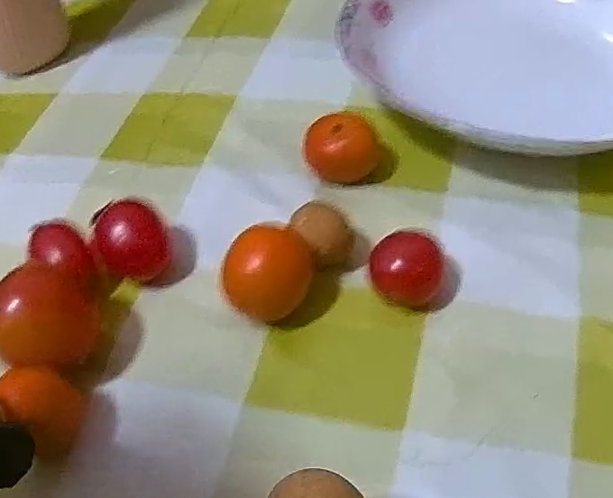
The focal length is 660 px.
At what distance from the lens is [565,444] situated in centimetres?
20.5

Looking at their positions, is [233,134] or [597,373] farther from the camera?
[233,134]

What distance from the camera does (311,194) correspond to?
295 mm

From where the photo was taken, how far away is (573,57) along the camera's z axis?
0.34 m

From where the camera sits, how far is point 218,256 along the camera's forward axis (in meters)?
0.28

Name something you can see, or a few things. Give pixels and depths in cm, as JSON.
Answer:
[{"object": "small brown fruit", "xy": [323, 234], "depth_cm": 25.3}, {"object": "white flowered plate", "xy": [526, 53], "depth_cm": 34.3}, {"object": "mandarin", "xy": [343, 145], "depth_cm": 28.4}, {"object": "orange tomato", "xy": [266, 272], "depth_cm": 23.6}, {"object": "cherry tomato", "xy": [406, 267], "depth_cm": 23.9}, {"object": "big tomato", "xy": [41, 315], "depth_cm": 21.9}]

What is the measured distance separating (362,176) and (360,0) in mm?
117

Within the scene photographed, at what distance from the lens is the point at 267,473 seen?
211 millimetres

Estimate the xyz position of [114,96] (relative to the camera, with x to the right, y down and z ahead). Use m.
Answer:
(-0.107, -0.088, 0.364)

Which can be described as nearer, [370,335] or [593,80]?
[370,335]

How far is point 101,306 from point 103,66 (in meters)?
0.19

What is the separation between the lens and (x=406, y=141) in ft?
1.03

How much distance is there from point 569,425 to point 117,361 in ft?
0.54

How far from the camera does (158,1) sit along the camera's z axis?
43.7cm

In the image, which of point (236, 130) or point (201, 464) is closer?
point (201, 464)

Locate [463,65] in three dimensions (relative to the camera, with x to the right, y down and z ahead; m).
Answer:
(0.081, -0.099, 0.340)

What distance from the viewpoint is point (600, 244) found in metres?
0.26

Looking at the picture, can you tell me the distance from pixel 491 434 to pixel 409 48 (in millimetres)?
218
